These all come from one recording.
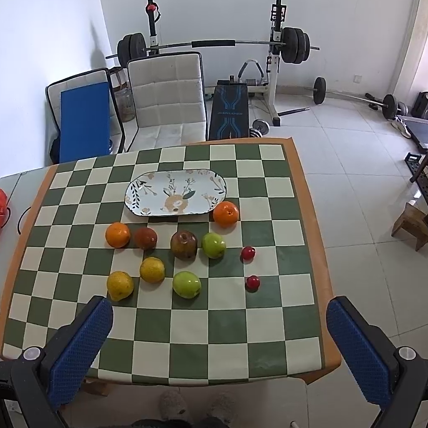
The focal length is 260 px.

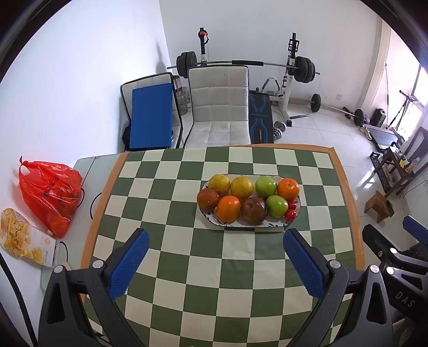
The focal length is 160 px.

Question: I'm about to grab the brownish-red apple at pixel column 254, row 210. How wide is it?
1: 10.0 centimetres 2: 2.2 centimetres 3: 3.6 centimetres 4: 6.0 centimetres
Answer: 4: 6.0 centimetres

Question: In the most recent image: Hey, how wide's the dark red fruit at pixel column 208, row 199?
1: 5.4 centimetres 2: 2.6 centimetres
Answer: 1: 5.4 centimetres

